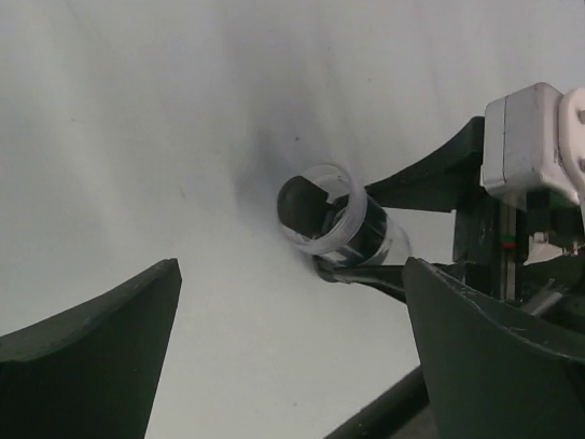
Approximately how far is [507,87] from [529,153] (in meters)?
0.371

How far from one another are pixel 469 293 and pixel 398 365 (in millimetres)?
318

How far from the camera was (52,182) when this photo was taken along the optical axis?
25.1 centimetres

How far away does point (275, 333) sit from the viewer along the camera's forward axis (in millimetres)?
329

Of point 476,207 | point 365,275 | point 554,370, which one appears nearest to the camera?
point 554,370

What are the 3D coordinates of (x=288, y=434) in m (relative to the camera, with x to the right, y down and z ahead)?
(-0.003, 0.171, 0.336)

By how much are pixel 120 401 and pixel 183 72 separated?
0.241m

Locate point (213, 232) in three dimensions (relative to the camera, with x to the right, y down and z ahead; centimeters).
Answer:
(-5.6, 0.9, 30.3)

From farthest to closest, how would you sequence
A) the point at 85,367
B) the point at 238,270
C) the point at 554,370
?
1. the point at 238,270
2. the point at 85,367
3. the point at 554,370

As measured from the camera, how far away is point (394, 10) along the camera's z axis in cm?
39.2

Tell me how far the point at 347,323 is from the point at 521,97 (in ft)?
0.789

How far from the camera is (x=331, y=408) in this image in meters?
0.357

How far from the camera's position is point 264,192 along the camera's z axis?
0.323m

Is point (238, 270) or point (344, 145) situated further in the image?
point (344, 145)

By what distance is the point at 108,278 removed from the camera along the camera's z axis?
0.267 meters

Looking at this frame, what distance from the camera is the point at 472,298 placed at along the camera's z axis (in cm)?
10.5

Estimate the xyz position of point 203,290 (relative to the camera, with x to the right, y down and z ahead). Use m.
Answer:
(-0.063, 0.050, 0.299)

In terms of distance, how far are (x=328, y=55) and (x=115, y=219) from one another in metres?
0.217

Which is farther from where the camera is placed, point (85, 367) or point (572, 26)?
point (572, 26)

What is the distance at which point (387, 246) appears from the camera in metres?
0.278

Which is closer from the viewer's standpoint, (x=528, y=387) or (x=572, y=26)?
(x=528, y=387)

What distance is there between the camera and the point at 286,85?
1.091ft

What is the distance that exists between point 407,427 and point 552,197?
1.011 ft
